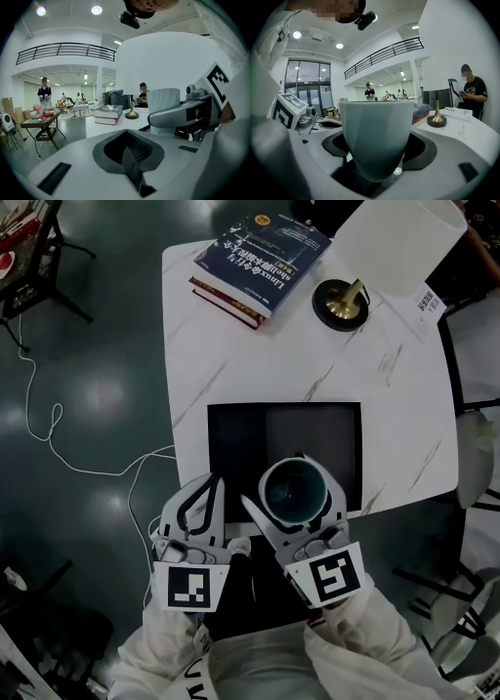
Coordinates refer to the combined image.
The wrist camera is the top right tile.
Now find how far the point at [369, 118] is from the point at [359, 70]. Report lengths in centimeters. My estimate is 478.0 cm.
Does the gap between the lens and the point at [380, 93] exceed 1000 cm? no
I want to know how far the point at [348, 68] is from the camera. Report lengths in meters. The camera is 4.717 m from the point at [348, 68].
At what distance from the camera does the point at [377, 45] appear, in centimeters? The camera is 322.0 cm from the point at [377, 45].
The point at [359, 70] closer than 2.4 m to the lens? no
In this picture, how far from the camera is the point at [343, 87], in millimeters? Around 4848 mm.
